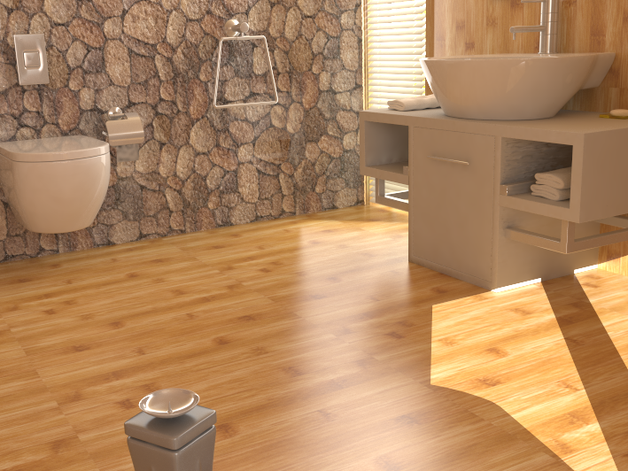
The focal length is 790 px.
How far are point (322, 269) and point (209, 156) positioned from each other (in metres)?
0.94

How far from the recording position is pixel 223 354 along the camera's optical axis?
2244 millimetres

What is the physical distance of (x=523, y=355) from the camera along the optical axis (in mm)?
2195

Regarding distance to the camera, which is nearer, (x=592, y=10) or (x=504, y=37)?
(x=592, y=10)

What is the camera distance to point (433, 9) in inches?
139

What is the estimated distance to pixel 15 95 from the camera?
3137 mm

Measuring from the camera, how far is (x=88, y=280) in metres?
2.99

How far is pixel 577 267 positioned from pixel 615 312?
428mm

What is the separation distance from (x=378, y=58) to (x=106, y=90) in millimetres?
1428

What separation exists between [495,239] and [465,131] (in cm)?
38

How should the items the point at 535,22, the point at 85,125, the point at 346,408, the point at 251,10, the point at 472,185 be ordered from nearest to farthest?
the point at 346,408 → the point at 472,185 → the point at 535,22 → the point at 85,125 → the point at 251,10

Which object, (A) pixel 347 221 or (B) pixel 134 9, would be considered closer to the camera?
(B) pixel 134 9

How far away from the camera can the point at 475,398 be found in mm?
1942

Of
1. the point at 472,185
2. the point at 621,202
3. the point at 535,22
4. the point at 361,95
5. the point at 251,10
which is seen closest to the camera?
the point at 621,202

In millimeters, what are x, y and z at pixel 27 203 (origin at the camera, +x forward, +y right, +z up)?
(2886, -1075, 121)

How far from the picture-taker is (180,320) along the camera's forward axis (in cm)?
252

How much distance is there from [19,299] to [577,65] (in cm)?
207

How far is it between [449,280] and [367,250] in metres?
0.51

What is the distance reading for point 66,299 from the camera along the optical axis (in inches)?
109

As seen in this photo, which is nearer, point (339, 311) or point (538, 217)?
point (339, 311)

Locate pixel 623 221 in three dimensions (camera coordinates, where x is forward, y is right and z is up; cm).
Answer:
(277, 106, 5)

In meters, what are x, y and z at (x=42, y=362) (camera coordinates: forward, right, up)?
(2.21, -0.78, -0.37)

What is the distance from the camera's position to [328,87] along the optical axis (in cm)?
390
